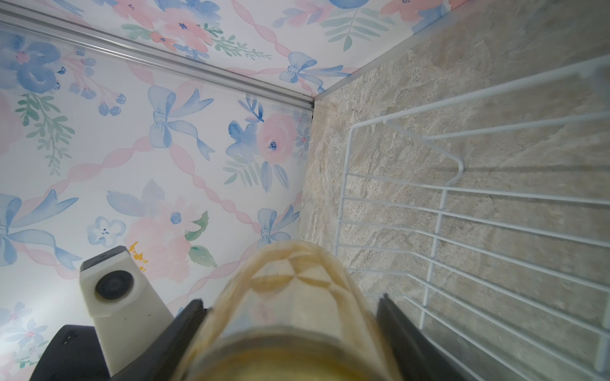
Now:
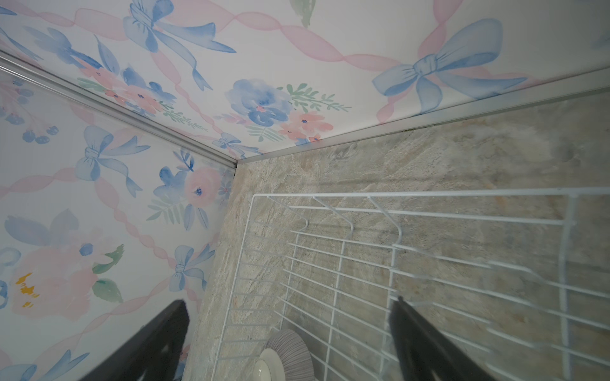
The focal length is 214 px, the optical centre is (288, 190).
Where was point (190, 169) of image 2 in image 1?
[259, 119]
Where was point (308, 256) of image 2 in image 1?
[470, 232]
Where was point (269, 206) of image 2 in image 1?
[370, 150]
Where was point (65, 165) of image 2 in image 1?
[139, 134]
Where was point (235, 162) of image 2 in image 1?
[312, 100]
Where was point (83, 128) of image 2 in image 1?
[145, 90]
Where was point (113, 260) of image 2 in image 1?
[201, 227]
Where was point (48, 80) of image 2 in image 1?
[101, 40]
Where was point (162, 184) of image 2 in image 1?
[233, 142]
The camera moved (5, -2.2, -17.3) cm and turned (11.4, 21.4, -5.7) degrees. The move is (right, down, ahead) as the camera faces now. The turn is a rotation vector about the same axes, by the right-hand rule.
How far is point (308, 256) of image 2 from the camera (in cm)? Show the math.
In image 1: (470, 232)
Lens distortion: small
Without the rotation = (470, 232) rotated by (-11.4, -21.4, 5.7) degrees = (362, 278)
Disparity in x = 362 - 308 = 54 px
Pixels from centre = 362 - 288 = 74 px
Depth = (focal length * move right - pixels from centre * move ahead) / disparity = (214 * 5 - 74 * (-17.3)) / 54 = (1070 - (-1280.2)) / 54 = 2350.2 / 54 = 43.5 cm
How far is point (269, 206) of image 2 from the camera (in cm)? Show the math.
In image 1: (370, 150)
Lens distortion: small
Without the rotation = (370, 150) rotated by (-11.4, -21.4, 5.7) degrees = (287, 198)
Disparity in x = 287 - 269 = 18 px
Pixels from centre = 287 - 288 = -1 px
Depth = (focal length * move right - pixels from centre * move ahead) / disparity = (214 * 5 - (-1) * (-17.3)) / 18 = (1070 - 17.3) / 18 = 1052.7 / 18 = 58.5 cm
